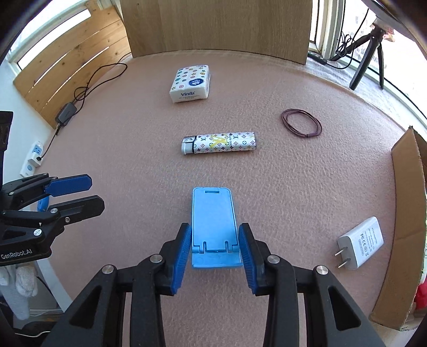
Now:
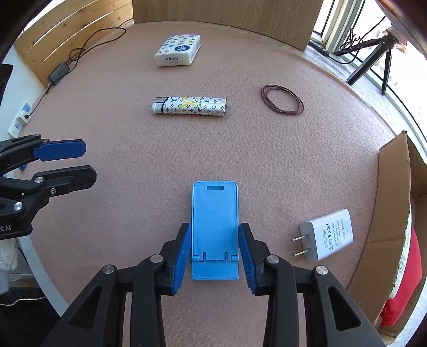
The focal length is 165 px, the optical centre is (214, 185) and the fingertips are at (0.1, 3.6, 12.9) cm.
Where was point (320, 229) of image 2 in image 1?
[356, 240]
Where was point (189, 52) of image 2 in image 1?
[204, 85]
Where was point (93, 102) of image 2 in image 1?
[112, 143]
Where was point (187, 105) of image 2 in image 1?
[218, 143]
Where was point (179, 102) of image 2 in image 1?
[209, 141]
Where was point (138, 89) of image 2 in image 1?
[160, 129]
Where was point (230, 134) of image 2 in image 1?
[264, 167]
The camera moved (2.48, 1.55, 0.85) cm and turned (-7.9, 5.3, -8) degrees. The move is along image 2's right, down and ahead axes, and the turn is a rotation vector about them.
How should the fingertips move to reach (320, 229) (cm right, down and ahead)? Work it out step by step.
Match in image 1: (356, 240)
Lens distortion: too large to triangulate
Estimated depth ~ 10.9 cm
Right of the camera ~ 8.5 cm
Down from the camera ~ 3.5 cm
From the fingertips = (right, down, depth) - fingertips = (8.5, 3.5, 10.9) - (0.1, 3.6, 12.9) = (8.4, -0.1, -2.0) cm
Between the fingers? no
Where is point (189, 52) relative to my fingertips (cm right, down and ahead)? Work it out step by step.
Match in image 1: (204, 85)
Lens distortion: too large to triangulate
Estimated depth ~ 17.1 cm
Right of the camera ~ -3.5 cm
Down from the camera ~ -18.4 cm
From the fingertips = (right, down, depth) - fingertips = (-3.5, -18.4, 17.1) - (0.1, 3.6, 12.9) = (-3.6, -22.0, 4.2) cm
Between the fingers? no
